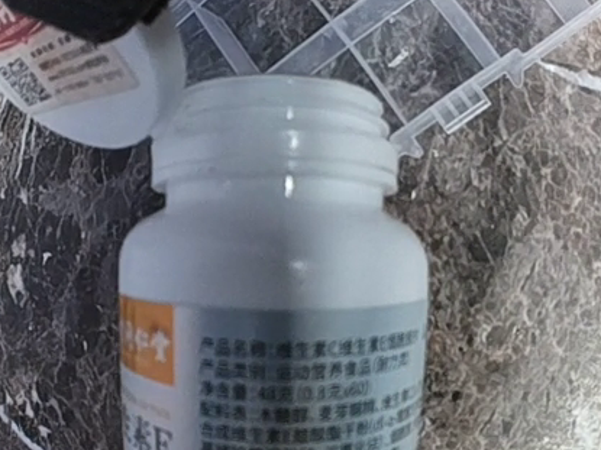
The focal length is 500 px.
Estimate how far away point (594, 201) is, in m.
0.101
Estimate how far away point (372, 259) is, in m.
0.060
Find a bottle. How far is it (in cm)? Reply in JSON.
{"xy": [275, 291], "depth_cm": 5.6}
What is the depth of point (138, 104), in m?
0.061
